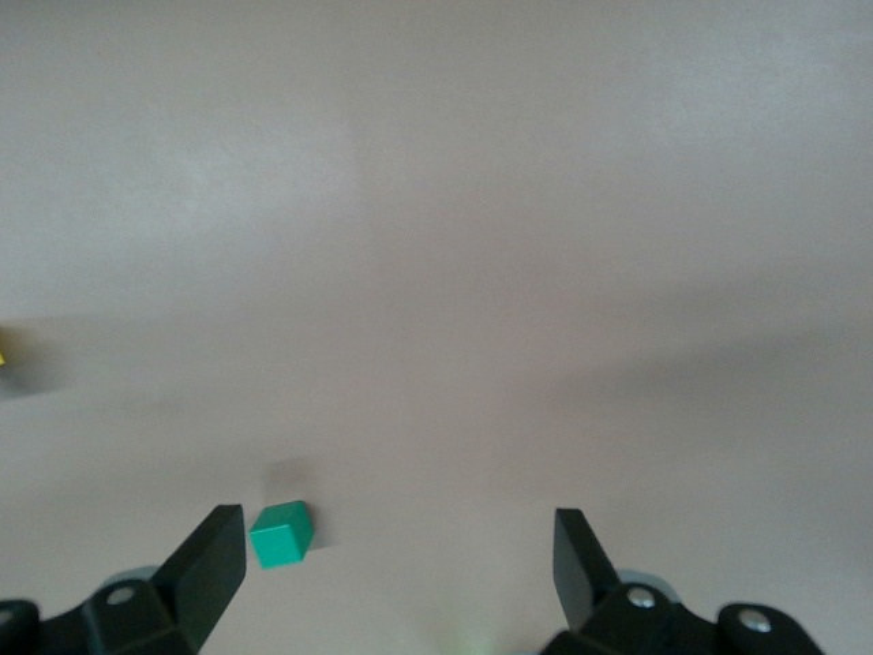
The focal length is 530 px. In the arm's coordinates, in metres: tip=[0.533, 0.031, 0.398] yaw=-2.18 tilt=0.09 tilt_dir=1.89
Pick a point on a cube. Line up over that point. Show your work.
Cube: at (280, 535)
Where the gripper would land: (446, 315)
Error right in the image ≈ -0.176 m
Error up in the image ≈ -0.226 m
Image right, in the arm's axes = (cos(yaw), sin(yaw)) = (cos(-2.18), sin(-2.18)) = (-0.572, -0.820)
Image up, in the arm's axes = (-sin(yaw), cos(yaw)) = (0.820, -0.572)
Move = error right * image right + error up * image up = -0.176 * (-0.572, -0.820) + (-0.226) * (0.820, -0.572) = (-0.085, 0.274) m
Goal = tip + move = (0.533, 0.031) + (-0.085, 0.274) = (0.448, 0.305) m
Length of the move = sqrt((-0.085)^2 + 0.274^2) = 0.287 m
Lined up before moving (within 0.02 m)? 0.287 >= 0.02, so no
